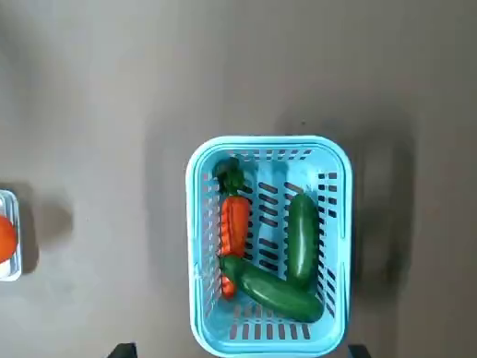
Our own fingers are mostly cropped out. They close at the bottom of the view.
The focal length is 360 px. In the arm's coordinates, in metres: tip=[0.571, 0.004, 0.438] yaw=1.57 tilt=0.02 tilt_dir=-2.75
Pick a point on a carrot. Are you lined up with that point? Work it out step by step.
Carrot: at (233, 230)
Spot straight below the gripper: (261, 229)
Offset right in the picture ≈ -0.041 m
Offset up in the picture ≈ 0.005 m
Picture right, in the arm's axes = (cos(yaw), sin(yaw)) = (cos(1.57), sin(1.57)) = (0.001, 1.000)
Picture up, in the arm's axes = (-sin(yaw), cos(yaw)) = (-1.000, 0.001)
Move = offset right × picture right + offset up × picture up = -0.041 × (0.001, 1.000) + 0.005 × (-1.000, 0.001) = (-0.005, -0.041) m
Target = tip + move = (0.571, 0.004) + (-0.005, -0.041) = (0.566, -0.037) m
Length of the move = √((-0.005)² + (-0.041)²) = 0.041 m
Lined up (within 0.02 m)? 0.041 ≥ 0.02, so no
